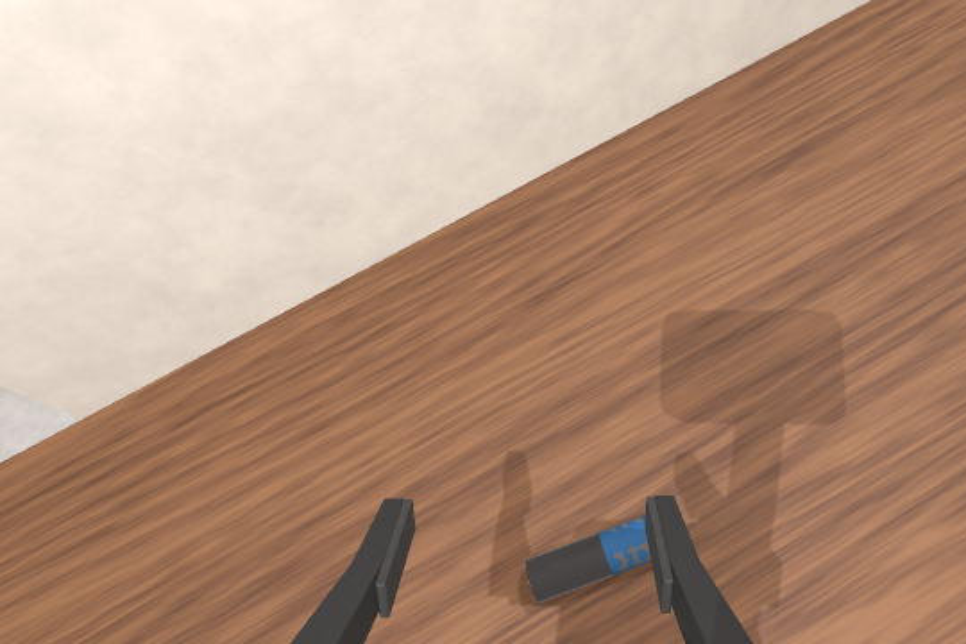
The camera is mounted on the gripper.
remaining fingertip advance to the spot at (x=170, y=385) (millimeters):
183
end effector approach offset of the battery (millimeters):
63
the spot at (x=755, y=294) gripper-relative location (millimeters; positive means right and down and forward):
[+109, -4, +163]
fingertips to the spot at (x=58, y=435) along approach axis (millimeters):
171
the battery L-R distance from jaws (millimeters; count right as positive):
+19
